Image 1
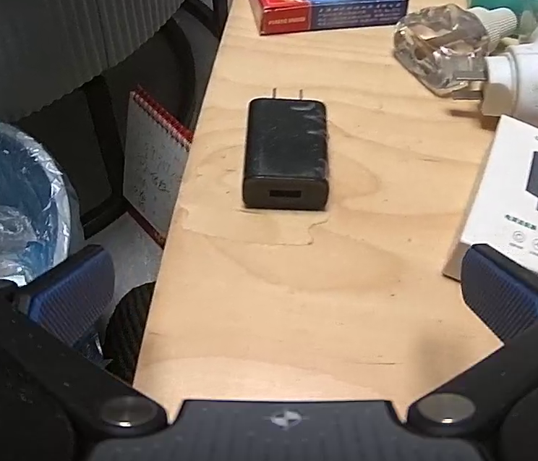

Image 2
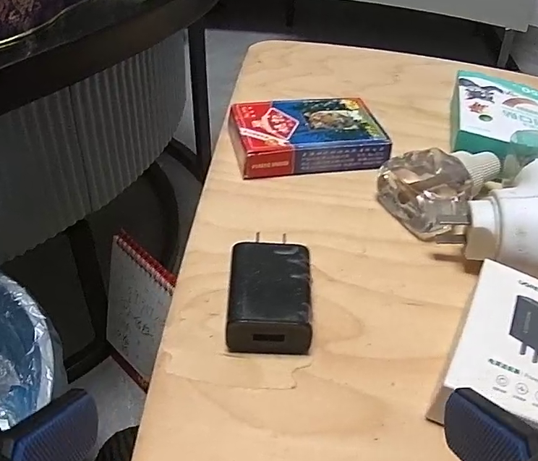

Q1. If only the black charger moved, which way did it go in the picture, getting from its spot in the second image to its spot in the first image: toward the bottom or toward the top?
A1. Toward the top

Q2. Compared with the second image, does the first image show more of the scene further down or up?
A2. Down

